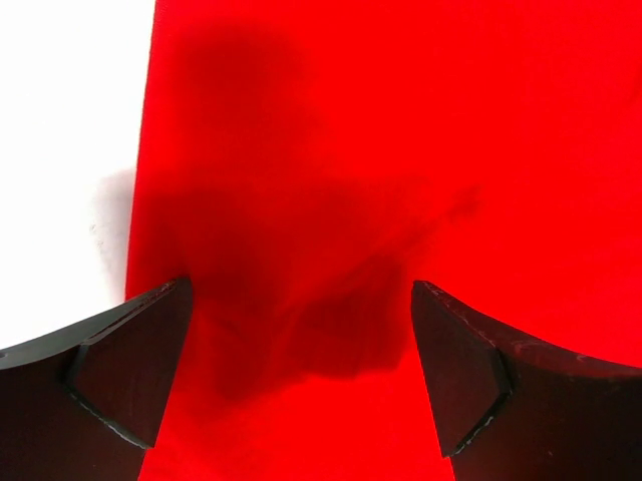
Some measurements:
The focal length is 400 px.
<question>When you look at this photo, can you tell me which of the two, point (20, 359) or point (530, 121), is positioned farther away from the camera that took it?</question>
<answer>point (530, 121)</answer>
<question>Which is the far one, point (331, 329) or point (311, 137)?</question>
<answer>point (331, 329)</answer>
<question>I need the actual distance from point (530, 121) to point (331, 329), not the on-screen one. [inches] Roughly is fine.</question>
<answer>4 inches</answer>
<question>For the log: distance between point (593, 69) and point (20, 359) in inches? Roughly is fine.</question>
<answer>8 inches</answer>
